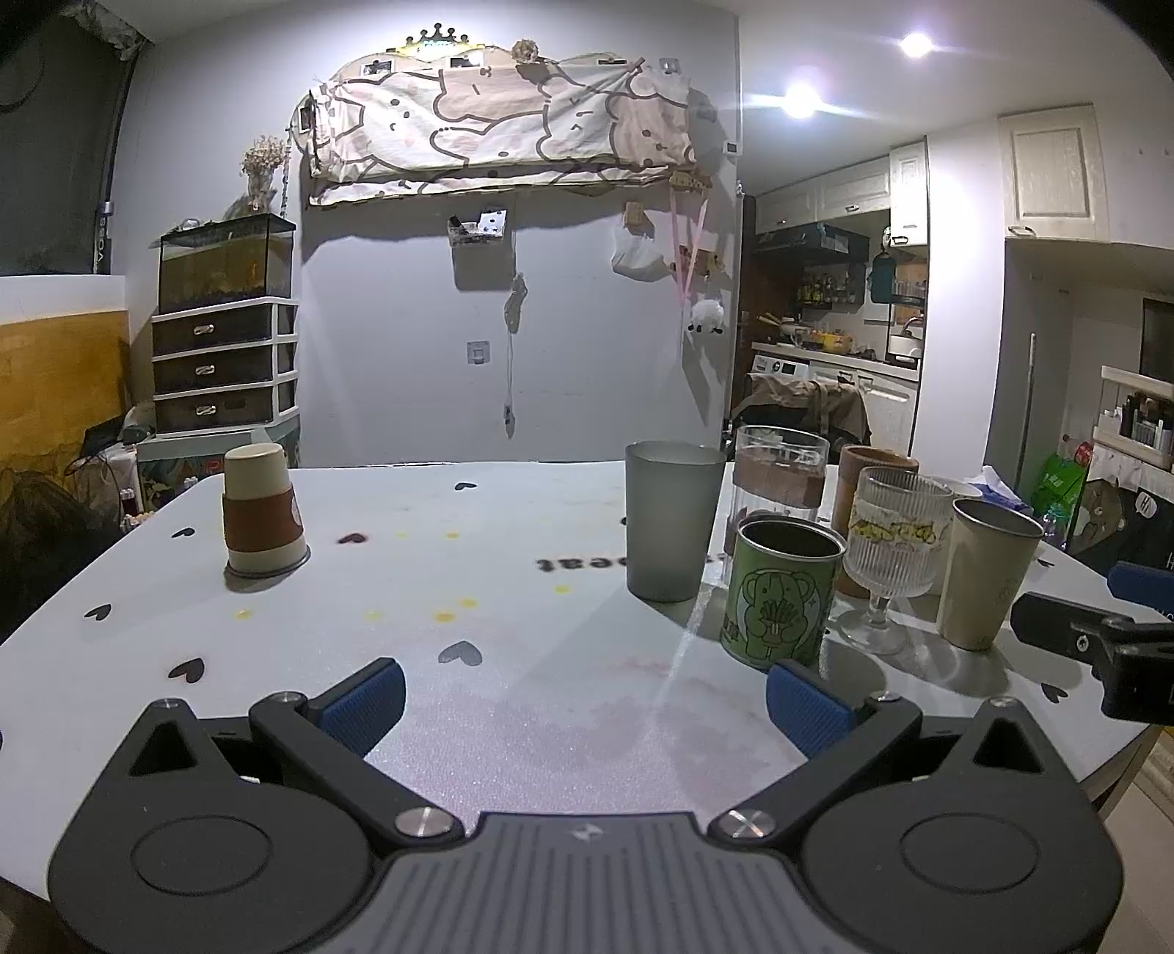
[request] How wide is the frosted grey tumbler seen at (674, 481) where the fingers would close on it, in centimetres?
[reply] 6.5
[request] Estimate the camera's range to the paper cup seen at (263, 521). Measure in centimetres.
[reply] 40.3
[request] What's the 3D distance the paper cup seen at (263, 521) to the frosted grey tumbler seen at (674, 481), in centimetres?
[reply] 33.5
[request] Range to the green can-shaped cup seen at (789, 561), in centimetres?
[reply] 30.3
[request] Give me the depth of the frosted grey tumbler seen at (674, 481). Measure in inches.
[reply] 14.7
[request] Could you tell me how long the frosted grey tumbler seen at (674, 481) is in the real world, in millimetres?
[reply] 124
